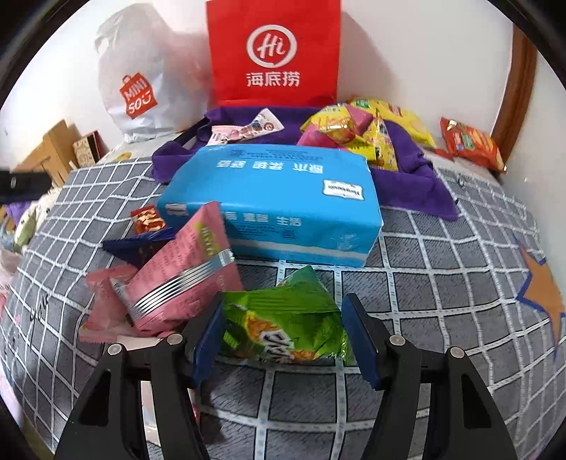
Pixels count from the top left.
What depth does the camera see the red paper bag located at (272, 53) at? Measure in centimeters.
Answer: ~26.2cm.
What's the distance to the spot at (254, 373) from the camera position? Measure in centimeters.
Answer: ~11.1cm.
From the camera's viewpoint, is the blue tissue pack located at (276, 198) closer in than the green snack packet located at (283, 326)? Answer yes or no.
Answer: No.
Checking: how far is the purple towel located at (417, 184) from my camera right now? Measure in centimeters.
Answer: ~18.5cm.
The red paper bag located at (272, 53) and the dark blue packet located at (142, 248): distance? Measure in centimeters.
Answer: ~35.4cm.
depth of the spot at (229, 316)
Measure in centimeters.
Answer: ~10.2cm.
